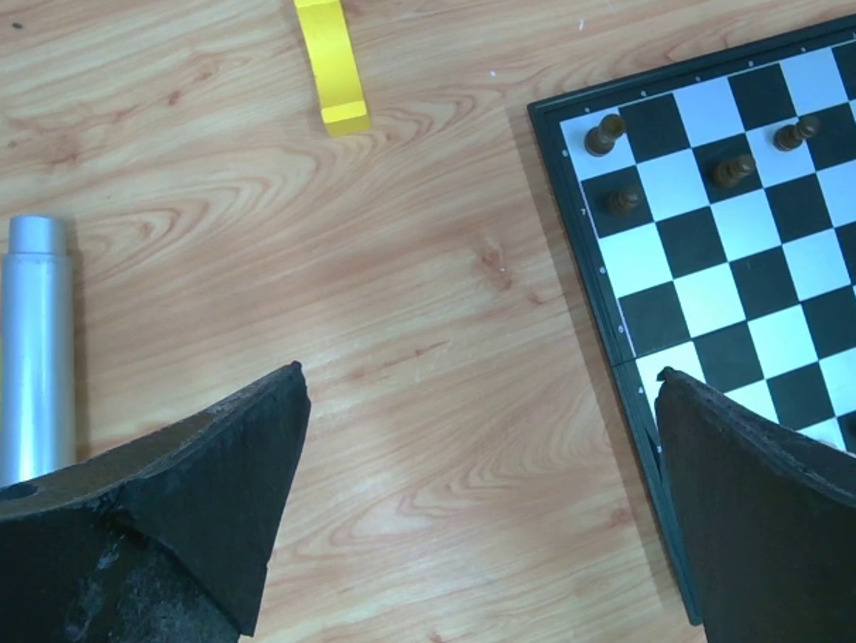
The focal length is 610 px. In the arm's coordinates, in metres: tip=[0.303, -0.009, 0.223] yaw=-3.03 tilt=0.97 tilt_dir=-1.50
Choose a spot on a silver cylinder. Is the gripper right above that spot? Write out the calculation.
Silver cylinder: pixel (37, 410)
Spot straight below the gripper: (457, 365)
Error right in the picture ~ -0.214 m
Error up in the picture ~ -0.025 m
Picture right, in the arm's axes = (cos(yaw), sin(yaw)) = (cos(-3.03), sin(-3.03)) = (-0.994, -0.111)
Picture up, in the arm's axes = (-sin(yaw), cos(yaw)) = (0.111, -0.994)
Move = error right * picture right + error up * picture up = -0.214 * (-0.994, -0.111) + (-0.025) * (0.111, -0.994) = (0.210, 0.049) m
Target = tip + move = (0.303, -0.009) + (0.210, 0.049) = (0.513, 0.040) m
Distance to move = sqrt(0.210**2 + 0.049**2) = 0.216 m
Lined up (within 0.02 m)? 0.216 >= 0.02, so no
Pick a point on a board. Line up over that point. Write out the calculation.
Board: pixel (848, 286)
Spot straight below the gripper: (457, 365)
Error right in the picture ~ 0.234 m
Error up in the picture ~ 0.050 m
Picture right, in the arm's axes = (cos(yaw), sin(yaw)) = (cos(-3.03), sin(-3.03)) = (-0.994, -0.111)
Picture up, in the arm's axes = (-sin(yaw), cos(yaw)) = (0.111, -0.994)
Move = error right * picture right + error up * picture up = 0.234 * (-0.994, -0.111) + 0.050 * (0.111, -0.994) = (-0.227, -0.076) m
Target = tip + move = (0.303, -0.009) + (-0.227, -0.076) = (0.076, -0.085) m
Distance to move = sqrt((-0.227)**2 + (-0.076)**2) = 0.239 m
Lined up before the move (within 0.02 m)? 0.239 >= 0.02, so no
